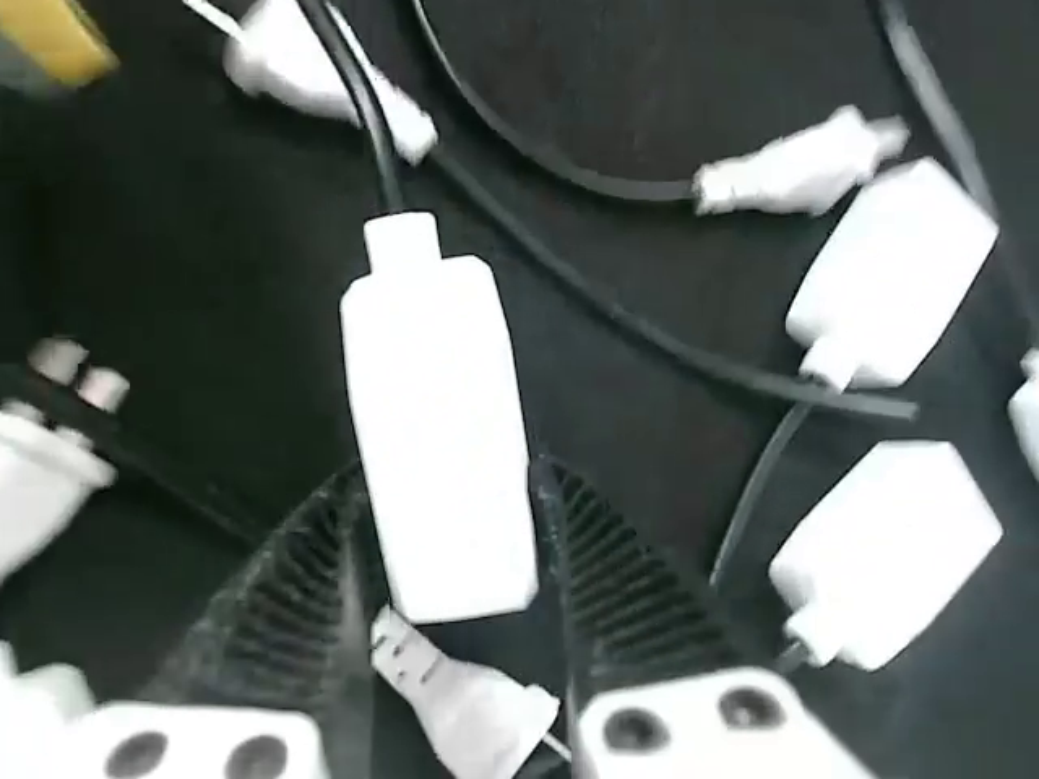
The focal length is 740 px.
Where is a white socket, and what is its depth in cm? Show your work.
Pixel: (435, 422)
Edge pixels: (406, 212), (467, 618)
Apparent size = sqrt((467 - 406)**2 + (618 - 212)**2) = 411 px
Real size ~ 6.3 cm
Depth = focal length * real size / apparent size = 740 * 6.3 / 411 = 11.3 cm
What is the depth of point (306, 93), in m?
0.142
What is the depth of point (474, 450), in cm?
11.0
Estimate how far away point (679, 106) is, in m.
0.181
